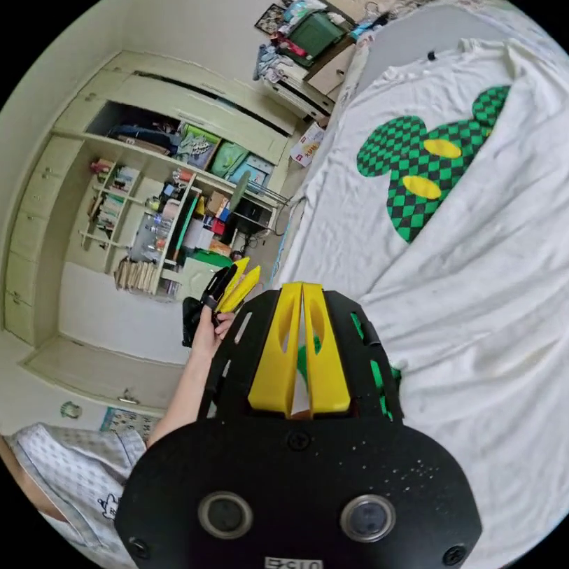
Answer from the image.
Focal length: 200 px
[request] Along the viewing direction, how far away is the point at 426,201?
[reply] approx. 17.1 cm
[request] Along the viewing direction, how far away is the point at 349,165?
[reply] approx. 31.0 cm
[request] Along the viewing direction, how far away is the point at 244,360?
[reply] approx. 7.3 cm
